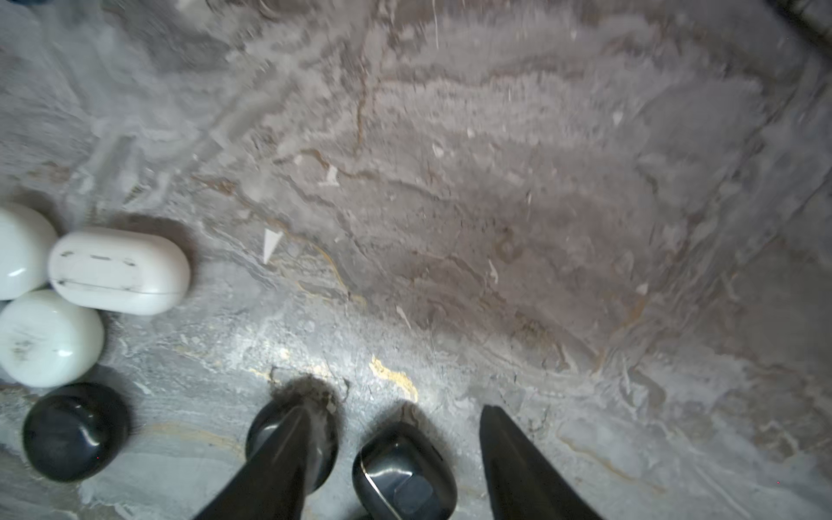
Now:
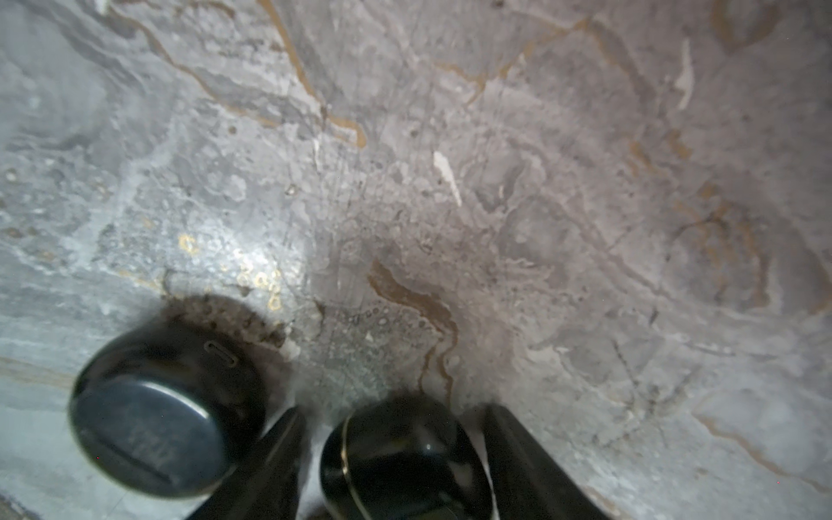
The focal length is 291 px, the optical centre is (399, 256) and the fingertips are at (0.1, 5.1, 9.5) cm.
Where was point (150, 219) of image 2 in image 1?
[269, 342]
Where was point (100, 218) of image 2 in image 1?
[246, 343]
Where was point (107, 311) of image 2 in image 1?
[239, 391]
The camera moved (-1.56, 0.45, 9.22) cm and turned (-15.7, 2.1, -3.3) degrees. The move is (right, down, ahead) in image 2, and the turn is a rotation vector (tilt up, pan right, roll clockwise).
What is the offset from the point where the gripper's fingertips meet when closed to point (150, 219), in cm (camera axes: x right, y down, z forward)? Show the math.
Match in image 1: (269, 342)
Lens distortion: small
Without the rotation = (269, 342) rotated by (15.7, -2.1, 3.3) degrees = (259, 253)
Shift in x = 259 - 150 = 109 px
Pixels from centre = 259 - 399 = -140 px
Depth = (focal length × move right - pixels from centre × move ahead) / shift = (291 × (-1.56) - (-140) × 9.22) / 109 = (-453.96 - (-1290.8)) / 109 = 836.84 / 109 = 7.7 cm
Right of the camera = (x - centre x) × depth / focal length = (150 - 399) × 7.7 / 291 = -6.6 cm
Down from the camera = (y - centre y) × depth / focal length = (219 - 256) × 7.7 / 291 = -1.0 cm
Offset = (right, down, depth) - fingertips = (-6.6, -1.0, 7.7) - (0.1, 5.1, 9.5) = (-6.7, -6.1, -1.8) cm
Between the fingers? no
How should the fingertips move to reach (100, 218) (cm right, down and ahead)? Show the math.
Match in image 1: (246, 343)
Lens distortion: small
Without the rotation = (246, 343) rotated by (15.7, -2.1, 3.3) degrees = (236, 253)
Shift in x = 236 - 100 = 136 px
Pixels from centre = 236 - 399 = -163 px
Depth = (focal length × move right - pixels from centre × move ahead) / shift = (291 × (-1.56) - (-163) × 9.22) / 136 = (-453.96 - (-1502.86)) / 136 = 1048.9 / 136 = 7.7 cm
Right of the camera = (x - centre x) × depth / focal length = (100 - 399) × 7.7 / 291 = -7.9 cm
Down from the camera = (y - centre y) × depth / focal length = (218 - 256) × 7.7 / 291 = -1.0 cm
Offset = (right, down, depth) - fingertips = (-7.9, -1.0, 7.7) - (0.1, 5.1, 9.5) = (-8.0, -6.1, -1.8) cm
Between the fingers? no
